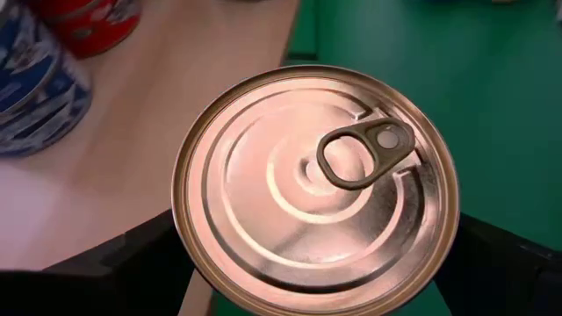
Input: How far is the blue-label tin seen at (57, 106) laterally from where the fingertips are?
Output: left: 15.0 centimeters
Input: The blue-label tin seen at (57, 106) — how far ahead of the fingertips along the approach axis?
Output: about 7.8 centimeters
